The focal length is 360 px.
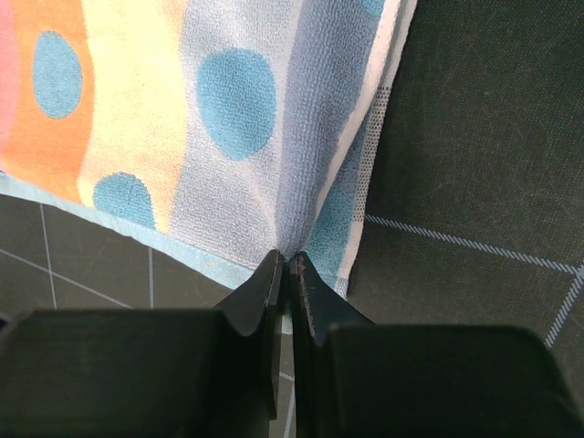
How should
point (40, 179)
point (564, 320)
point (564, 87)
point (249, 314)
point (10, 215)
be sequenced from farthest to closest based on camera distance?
point (10, 215) > point (40, 179) > point (564, 320) > point (564, 87) > point (249, 314)

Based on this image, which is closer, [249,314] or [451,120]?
[249,314]

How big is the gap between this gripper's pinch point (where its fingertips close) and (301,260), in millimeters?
19

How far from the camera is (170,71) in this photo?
0.170m

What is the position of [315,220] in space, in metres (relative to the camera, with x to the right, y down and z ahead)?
(0.009, 0.001, 0.149)

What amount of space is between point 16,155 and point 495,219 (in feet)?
0.872

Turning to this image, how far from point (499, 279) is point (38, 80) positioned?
0.263 m

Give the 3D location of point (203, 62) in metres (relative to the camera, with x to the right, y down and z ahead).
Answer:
(-0.041, -0.071, 0.161)

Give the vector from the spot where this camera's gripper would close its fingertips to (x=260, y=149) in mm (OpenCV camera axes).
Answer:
(-12, -50, 13)

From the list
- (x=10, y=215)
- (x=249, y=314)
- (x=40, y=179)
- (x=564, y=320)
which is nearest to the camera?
(x=249, y=314)

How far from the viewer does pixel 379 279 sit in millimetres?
169

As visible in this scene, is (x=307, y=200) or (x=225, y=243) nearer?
(x=307, y=200)

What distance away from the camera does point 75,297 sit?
27.6 cm

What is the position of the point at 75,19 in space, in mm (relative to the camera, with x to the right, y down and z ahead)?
(-115, -105, 186)

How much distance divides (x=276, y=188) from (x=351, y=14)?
0.075 m

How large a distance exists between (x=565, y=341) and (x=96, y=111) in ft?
0.817

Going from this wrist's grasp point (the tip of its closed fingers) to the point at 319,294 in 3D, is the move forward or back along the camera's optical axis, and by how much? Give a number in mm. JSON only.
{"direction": "back", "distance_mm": 51}

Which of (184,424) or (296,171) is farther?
(296,171)

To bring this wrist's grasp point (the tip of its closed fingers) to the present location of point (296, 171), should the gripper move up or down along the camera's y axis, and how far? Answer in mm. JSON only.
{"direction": "up", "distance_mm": 37}

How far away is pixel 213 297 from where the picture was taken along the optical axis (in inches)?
8.51

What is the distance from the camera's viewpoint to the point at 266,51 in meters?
0.148

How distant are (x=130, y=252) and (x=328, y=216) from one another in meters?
0.145

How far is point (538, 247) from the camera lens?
0.138 m

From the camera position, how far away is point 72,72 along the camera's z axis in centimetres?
19.5

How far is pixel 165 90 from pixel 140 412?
0.172 m

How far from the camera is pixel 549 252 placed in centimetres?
13.7

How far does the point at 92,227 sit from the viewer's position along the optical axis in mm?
244
